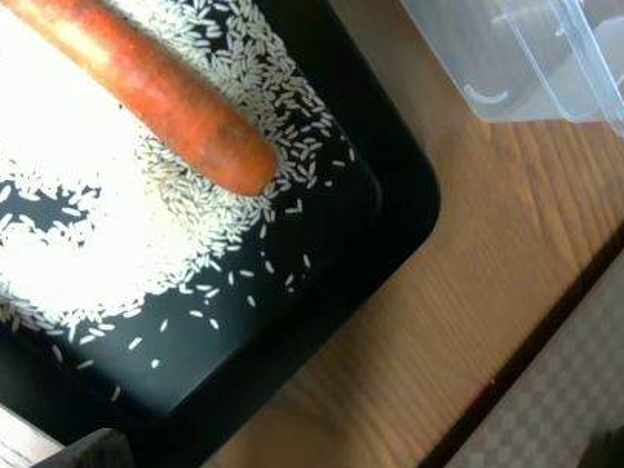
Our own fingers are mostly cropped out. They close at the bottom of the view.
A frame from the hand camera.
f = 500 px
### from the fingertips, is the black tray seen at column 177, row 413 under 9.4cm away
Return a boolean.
False

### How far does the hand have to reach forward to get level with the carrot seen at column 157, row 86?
12.5cm from the fingertips.

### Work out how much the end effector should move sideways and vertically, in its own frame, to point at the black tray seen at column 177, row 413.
It's 8.8cm left and 8.7cm down.

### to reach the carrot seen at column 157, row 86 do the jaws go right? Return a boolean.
False

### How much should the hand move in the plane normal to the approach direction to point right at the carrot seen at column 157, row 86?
The gripper should go 7.7cm left and 5.5cm up.

